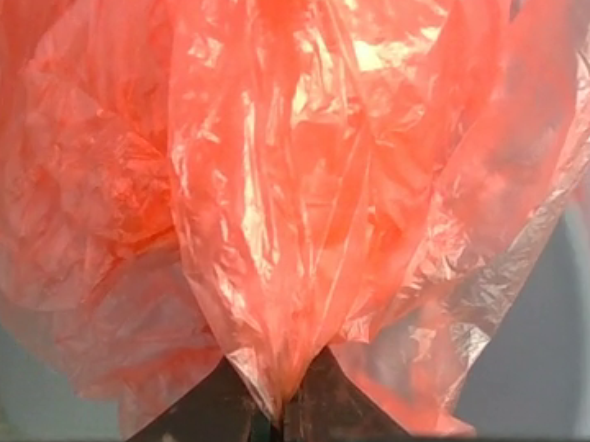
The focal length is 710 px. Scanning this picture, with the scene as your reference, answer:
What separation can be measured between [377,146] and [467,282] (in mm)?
31

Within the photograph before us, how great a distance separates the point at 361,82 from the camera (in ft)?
0.391

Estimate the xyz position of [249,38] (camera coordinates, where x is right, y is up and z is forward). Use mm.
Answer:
(-7, 29, 115)

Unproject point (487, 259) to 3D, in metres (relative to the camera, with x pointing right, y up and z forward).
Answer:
(0.035, -0.007, 0.129)

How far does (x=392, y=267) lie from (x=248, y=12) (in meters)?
0.048

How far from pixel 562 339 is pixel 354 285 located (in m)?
0.283

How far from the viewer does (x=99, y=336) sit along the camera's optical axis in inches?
5.12

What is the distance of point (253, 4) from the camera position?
11.6 centimetres

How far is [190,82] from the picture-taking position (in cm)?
11.2

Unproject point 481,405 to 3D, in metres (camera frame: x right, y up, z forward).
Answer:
(0.098, -0.097, 0.371)

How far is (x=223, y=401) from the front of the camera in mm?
95

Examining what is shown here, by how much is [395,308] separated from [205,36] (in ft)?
0.181

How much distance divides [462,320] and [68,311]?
0.241 feet

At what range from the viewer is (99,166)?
0.129m

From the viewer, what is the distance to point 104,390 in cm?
12.9

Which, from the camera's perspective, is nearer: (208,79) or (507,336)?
(208,79)

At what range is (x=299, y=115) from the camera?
11.5cm

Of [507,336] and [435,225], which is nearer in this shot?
[435,225]

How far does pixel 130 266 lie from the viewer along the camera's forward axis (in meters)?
0.129

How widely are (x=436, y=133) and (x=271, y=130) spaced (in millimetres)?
31

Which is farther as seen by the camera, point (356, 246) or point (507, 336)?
point (507, 336)
